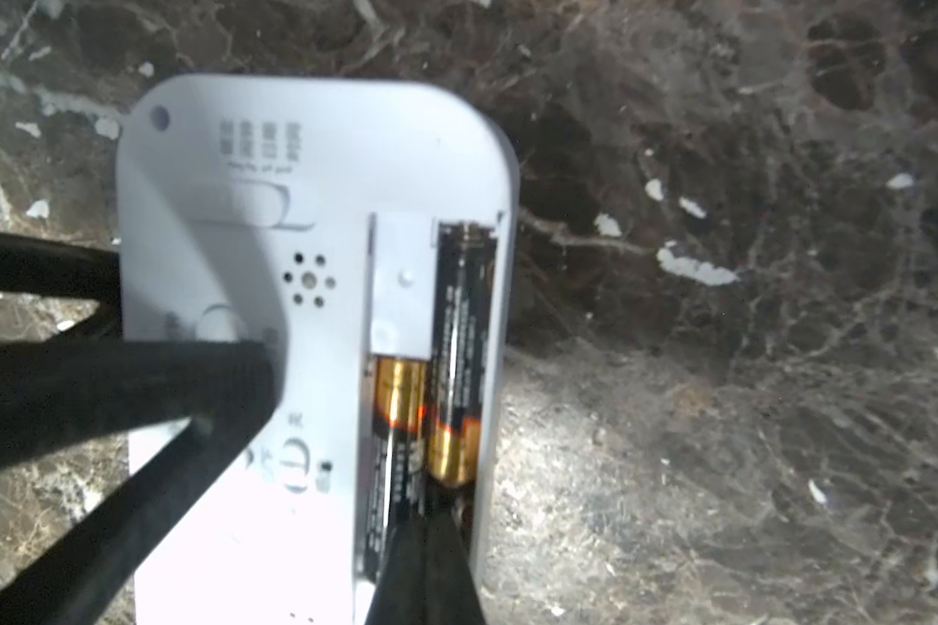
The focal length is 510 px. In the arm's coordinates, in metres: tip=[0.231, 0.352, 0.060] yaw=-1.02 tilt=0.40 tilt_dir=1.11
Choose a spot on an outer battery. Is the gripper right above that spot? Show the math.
Outer battery: pixel (463, 324)
Going straight down, the gripper lands at: (456, 429)
Error right in the image ~ 0.008 m
Error up in the image ~ 0.040 m
Image right, in the arm's axes = (cos(yaw), sin(yaw)) = (cos(-1.02), sin(-1.02)) = (0.523, -0.852)
Image up, in the arm's axes = (-sin(yaw), cos(yaw)) = (0.852, 0.523)
Move = error right * image right + error up * image up = 0.008 * (0.523, -0.852) + 0.040 * (0.852, 0.523) = (0.038, 0.014) m
Target = tip + move = (0.231, 0.352) + (0.038, 0.014) = (0.269, 0.366) m
Length of the move = sqrt(0.038**2 + 0.014**2) = 0.040 m
Lined up (within 0.02 m)? 0.040 >= 0.02, so no
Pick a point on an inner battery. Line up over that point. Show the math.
Inner battery: pixel (397, 410)
Going straight down, the gripper lands at: (456, 429)
Error right in the image ~ -0.004 m
Error up in the image ~ 0.024 m
Image right, in the arm's axes = (cos(yaw), sin(yaw)) = (cos(-1.02), sin(-1.02)) = (0.523, -0.852)
Image up, in the arm's axes = (-sin(yaw), cos(yaw)) = (0.852, 0.523)
Move = error right * image right + error up * image up = -0.004 * (0.523, -0.852) + 0.024 * (0.852, 0.523) = (0.018, 0.016) m
Target = tip + move = (0.231, 0.352) + (0.018, 0.016) = (0.249, 0.368) m
Length of the move = sqrt(0.018**2 + 0.016**2) = 0.024 m
Lined up to begin with (within 0.02 m)? 0.024 >= 0.02, so no
